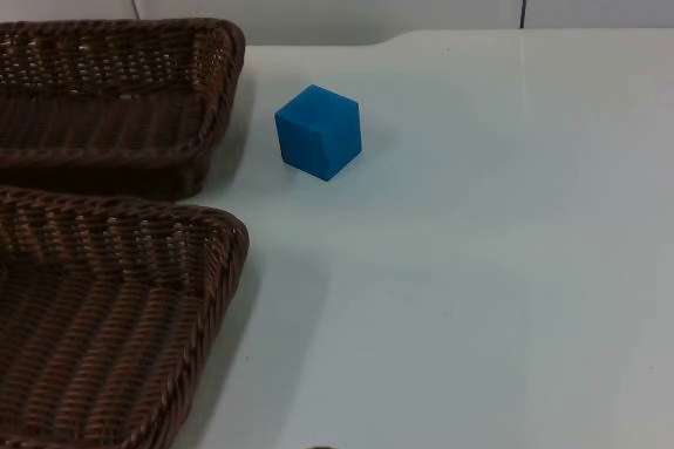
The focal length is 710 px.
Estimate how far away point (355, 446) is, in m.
0.43
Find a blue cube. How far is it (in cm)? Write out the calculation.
Location: (318, 131)
Endpoints: (275, 112), (361, 150)
Size in the image = √((361 − 275)² + (150 − 112)²) = 94 px
True size ≈ 7.8 cm
Distance = focal length × true size ÷ size in the image = 710 × 7.8 ÷ 94 = 58.9 cm
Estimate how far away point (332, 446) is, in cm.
42.9
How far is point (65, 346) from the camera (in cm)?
47.4
